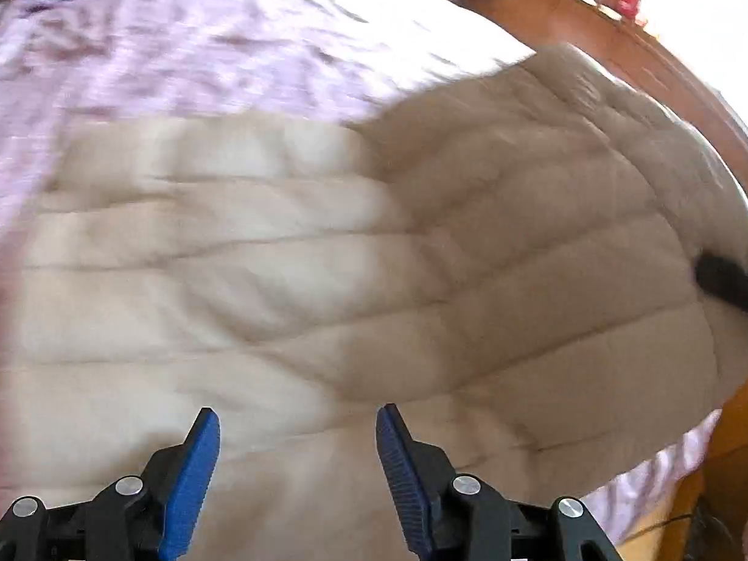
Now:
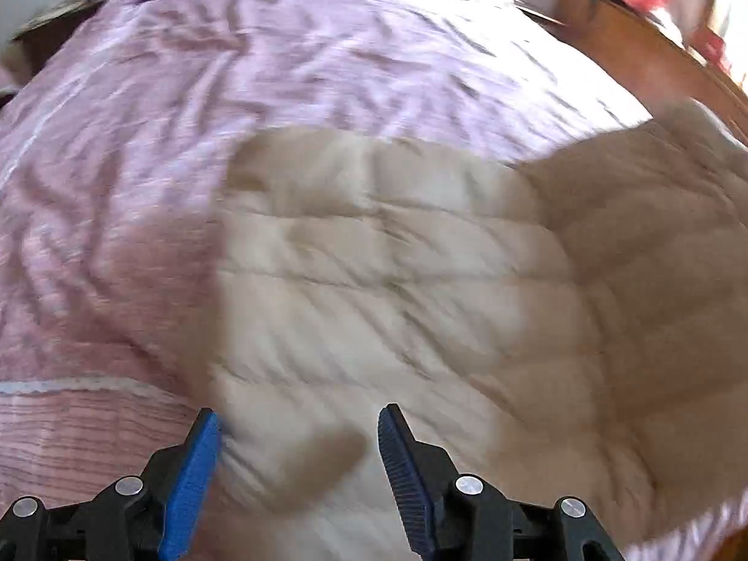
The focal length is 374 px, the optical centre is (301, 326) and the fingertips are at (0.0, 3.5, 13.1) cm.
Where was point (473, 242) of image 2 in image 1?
[268, 205]
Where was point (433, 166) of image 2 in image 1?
[229, 137]
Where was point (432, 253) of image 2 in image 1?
[213, 224]
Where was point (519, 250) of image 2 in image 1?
[331, 207]
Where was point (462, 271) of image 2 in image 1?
[248, 238]
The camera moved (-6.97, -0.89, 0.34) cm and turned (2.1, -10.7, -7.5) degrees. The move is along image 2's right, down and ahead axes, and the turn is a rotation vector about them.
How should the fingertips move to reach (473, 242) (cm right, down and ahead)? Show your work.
Same point in image 1: (268, 205)
Lens distortion: too large to triangulate
Depth: about 16.7 cm
Right of the camera: about 8.5 cm
Down from the camera: about -4.1 cm
Offset = (right, down, depth) - fingertips = (8.5, -4.1, 16.7) - (0.0, 3.5, 13.1) = (8.5, -7.6, 3.6) cm
Between the fingers? no
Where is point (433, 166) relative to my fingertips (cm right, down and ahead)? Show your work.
Same point in image 1: (229, 137)
Lens distortion: too large to triangulate
Depth: about 18.3 cm
Right of the camera: about 7.3 cm
Down from the camera: about -8.8 cm
Offset = (right, down, depth) - fingertips = (7.3, -8.8, 18.3) - (0.0, 3.5, 13.1) = (7.3, -12.3, 5.2) cm
Between the fingers? no
